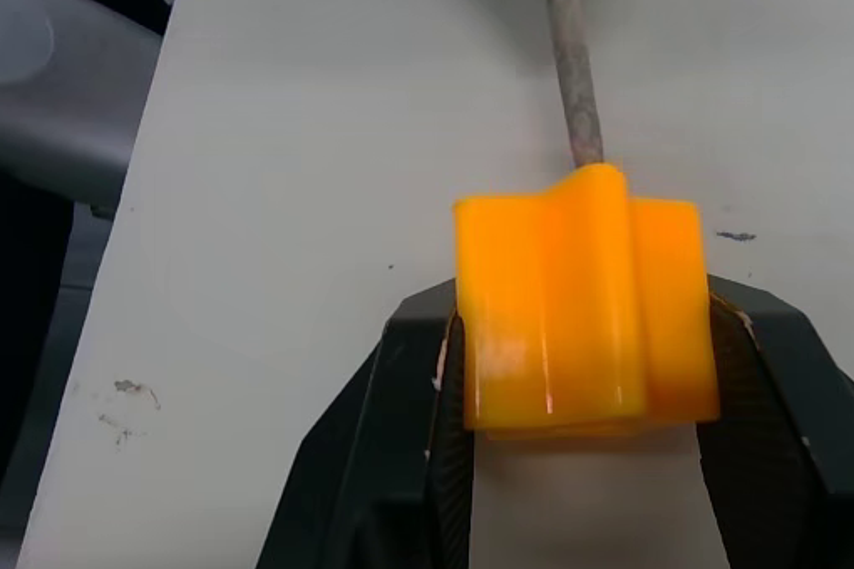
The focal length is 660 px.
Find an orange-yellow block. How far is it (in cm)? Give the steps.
Location: (580, 276)
Opposite edges: (459, 309), (706, 291)
Apparent span = √((706 - 459)² + (309 - 291)²) = 248 px
Physical span ≈ 3.2 cm
Depth = focal length · physical span / apparent span = 660 · 3.2 / 248 = 8.5 cm
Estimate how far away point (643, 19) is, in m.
0.12
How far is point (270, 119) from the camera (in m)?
0.12
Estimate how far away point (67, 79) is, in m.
0.25
